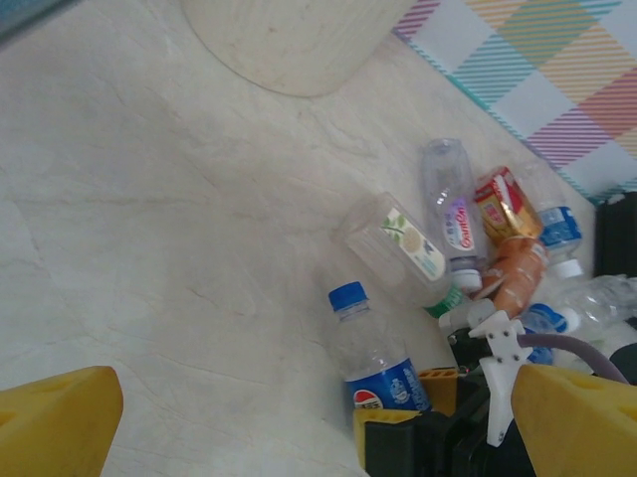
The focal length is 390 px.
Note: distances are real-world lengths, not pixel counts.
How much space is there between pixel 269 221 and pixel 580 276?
49.0cm

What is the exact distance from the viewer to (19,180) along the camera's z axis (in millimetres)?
283

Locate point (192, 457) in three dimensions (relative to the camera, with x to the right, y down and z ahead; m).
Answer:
(-0.084, 0.152, 0.270)

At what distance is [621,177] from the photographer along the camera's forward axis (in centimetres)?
65.8

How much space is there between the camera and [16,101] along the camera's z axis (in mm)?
302

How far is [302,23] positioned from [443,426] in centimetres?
33.5

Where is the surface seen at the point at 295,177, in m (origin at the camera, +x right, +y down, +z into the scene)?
(-0.018, -0.064, 0.399)

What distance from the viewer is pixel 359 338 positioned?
0.311 metres

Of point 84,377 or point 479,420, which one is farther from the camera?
point 479,420

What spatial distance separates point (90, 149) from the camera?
0.314m

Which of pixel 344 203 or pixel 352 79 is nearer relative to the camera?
pixel 344 203

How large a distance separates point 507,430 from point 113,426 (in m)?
0.224

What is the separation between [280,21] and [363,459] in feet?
1.181

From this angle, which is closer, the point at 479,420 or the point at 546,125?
the point at 479,420

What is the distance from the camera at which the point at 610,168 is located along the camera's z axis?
0.654 m

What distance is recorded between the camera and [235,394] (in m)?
0.298

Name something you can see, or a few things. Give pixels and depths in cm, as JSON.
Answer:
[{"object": "green-capped bottle", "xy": [398, 249], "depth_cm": 34.8}]

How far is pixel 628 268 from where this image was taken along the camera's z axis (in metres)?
0.543
